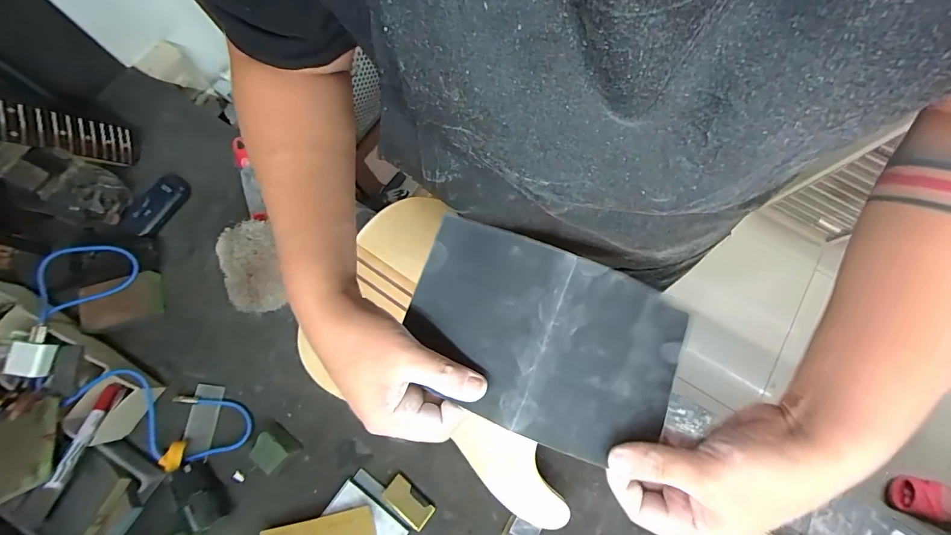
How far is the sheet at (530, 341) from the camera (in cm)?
32.2
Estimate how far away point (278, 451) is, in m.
0.545
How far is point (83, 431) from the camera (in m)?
0.510
